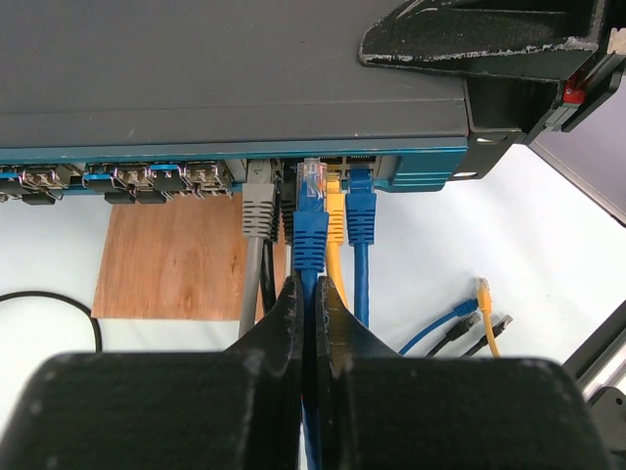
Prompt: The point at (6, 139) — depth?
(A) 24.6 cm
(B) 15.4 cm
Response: B

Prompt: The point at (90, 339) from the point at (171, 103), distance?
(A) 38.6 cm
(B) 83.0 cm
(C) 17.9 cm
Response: A

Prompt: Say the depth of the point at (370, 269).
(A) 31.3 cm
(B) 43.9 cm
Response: B

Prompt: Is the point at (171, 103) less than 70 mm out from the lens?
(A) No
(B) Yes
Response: A

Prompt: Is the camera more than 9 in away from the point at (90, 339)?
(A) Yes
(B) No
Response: A

